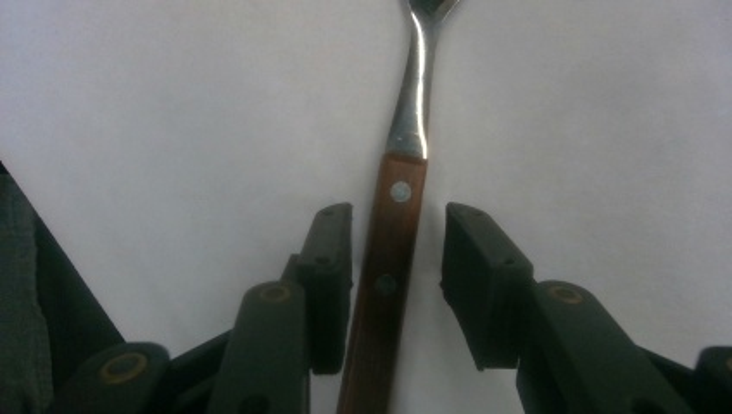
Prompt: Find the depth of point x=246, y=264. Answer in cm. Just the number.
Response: 11.9

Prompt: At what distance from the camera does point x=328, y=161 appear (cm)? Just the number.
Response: 11.6

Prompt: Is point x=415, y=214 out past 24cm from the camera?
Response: no

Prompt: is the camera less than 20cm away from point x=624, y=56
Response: yes

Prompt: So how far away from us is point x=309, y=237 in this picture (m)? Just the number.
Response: 0.083

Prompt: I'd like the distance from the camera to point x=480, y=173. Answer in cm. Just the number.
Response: 11.6

